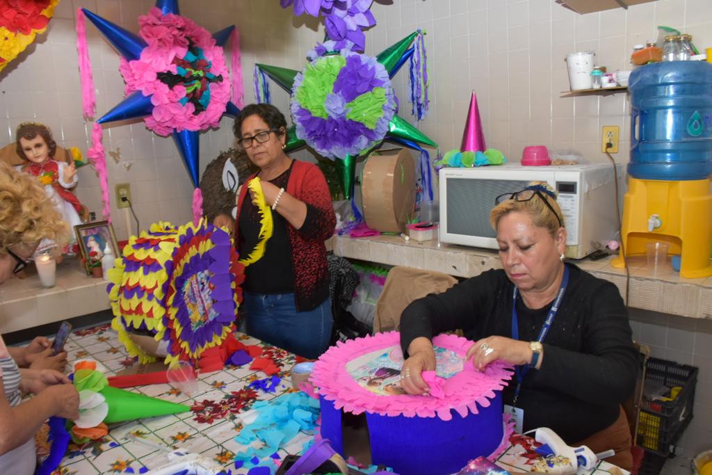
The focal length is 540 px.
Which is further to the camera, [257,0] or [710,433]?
[257,0]

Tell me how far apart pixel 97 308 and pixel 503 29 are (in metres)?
2.73

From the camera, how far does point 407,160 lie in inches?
133

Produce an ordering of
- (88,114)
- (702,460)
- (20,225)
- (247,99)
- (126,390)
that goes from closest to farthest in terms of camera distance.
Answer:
(20,225) < (126,390) < (702,460) < (88,114) < (247,99)

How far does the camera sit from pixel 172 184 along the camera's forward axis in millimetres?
3508

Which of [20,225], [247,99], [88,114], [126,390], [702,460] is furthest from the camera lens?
[247,99]

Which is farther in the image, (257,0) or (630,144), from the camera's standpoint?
(257,0)

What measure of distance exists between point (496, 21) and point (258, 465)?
2.84m

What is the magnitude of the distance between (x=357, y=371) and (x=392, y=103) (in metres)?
2.10

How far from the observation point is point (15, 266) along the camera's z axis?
1231 mm

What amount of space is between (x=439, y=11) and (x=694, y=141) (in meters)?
1.78

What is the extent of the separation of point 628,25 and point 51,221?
2726 mm

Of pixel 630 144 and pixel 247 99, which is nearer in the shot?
pixel 630 144

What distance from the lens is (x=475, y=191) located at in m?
2.80

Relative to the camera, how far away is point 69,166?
288 cm

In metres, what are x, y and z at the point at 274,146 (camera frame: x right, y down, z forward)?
(-0.34, -0.37, 2.23)

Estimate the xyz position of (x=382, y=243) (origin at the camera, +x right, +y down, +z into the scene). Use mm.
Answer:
(163, 34, 3301)

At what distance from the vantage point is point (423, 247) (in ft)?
10.1

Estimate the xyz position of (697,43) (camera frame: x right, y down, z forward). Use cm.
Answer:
(159, -90, 252)

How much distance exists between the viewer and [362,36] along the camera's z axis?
2.61 meters

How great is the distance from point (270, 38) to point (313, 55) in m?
0.90

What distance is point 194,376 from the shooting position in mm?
1675

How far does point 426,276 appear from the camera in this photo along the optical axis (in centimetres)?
232
